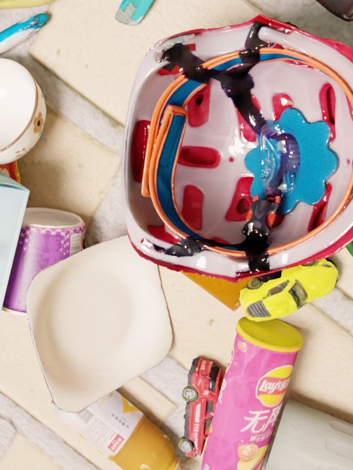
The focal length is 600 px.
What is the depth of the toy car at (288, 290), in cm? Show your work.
Opposite edges: (240, 304), (339, 274)
True size ≈ 10.4 cm
Size in pixels = √((339 − 240)² + (304 − 274)²) = 103 px
Distance = focal length × true size ÷ size in pixels = 600 × 10.4 ÷ 103 = 60.6 cm
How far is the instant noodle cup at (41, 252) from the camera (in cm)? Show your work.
Opposite edges: (48, 208), (24, 312)
True size ≈ 11.9 cm
Size in pixels = √((48 − 24)² + (312 − 208)²) = 107 px
Distance = focal length × true size ÷ size in pixels = 600 × 11.9 ÷ 107 = 66.7 cm
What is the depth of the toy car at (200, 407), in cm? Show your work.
Opposite edges: (209, 359), (184, 455)
True size ≈ 11.6 cm
Size in pixels = √((209 − 184)² + (455 − 359)²) = 99 px
Distance = focal length × true size ÷ size in pixels = 600 × 11.6 ÷ 99 = 70.3 cm
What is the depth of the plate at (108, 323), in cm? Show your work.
Opposite edges: (78, 252), (122, 386)
True size ≈ 15.2 cm
Size in pixels = √((122 − 78)² + (386 − 252)²) = 141 px
Distance = focal length × true size ÷ size in pixels = 600 × 15.2 ÷ 141 = 64.7 cm
